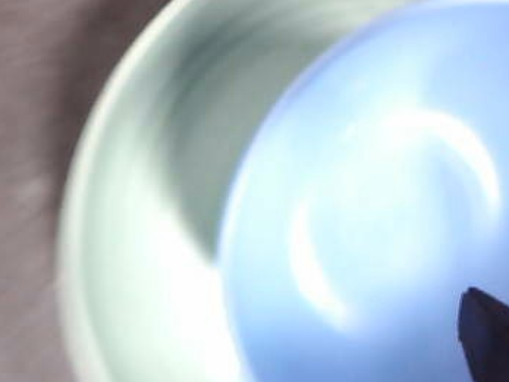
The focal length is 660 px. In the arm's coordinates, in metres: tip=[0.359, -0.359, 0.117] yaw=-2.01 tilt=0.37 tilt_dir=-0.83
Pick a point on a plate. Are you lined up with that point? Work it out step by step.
Plate: pixel (173, 119)
Spot straight below the gripper: (182, 245)
Error right in the picture ≈ -0.002 m
Error up in the picture ≈ 0.038 m
Picture right, in the arm's axes = (cos(yaw), sin(yaw)) = (cos(-2.01), sin(-2.01)) = (-0.425, -0.905)
Picture up, in the arm's axes = (-sin(yaw), cos(yaw)) = (0.905, -0.425)
Move = error right · picture right + error up · picture up = -0.002 · (-0.425, -0.905) + 0.038 · (0.905, -0.425) = (0.035, -0.014) m
Target = tip + move = (0.359, -0.359) + (0.035, -0.014) = (0.394, -0.373) m
Length of the move = √(0.035² + (-0.014)²) = 0.038 m
Lined up (within 0.02 m)? 0.038 ≥ 0.02, so no
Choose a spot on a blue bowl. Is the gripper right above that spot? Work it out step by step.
Blue bowl: pixel (480, 141)
Spot straight below the gripper: (182, 245)
Error right in the picture ≈ 0.093 m
Error up in the picture ≈ 0.030 m
Picture right, in the arm's axes = (cos(yaw), sin(yaw)) = (cos(-2.01), sin(-2.01)) = (-0.425, -0.905)
Picture up, in the arm's axes = (-sin(yaw), cos(yaw)) = (0.905, -0.425)
Move = error right · picture right + error up · picture up = 0.093 · (-0.425, -0.905) + 0.030 · (0.905, -0.425) = (-0.012, -0.097) m
Target = tip + move = (0.359, -0.359) + (-0.012, -0.097) = (0.347, -0.456) m
Length of the move = √((-0.012)² + (-0.097)²) = 0.098 m
Lined up (within 0.02 m)? 0.098 ≥ 0.02, so no
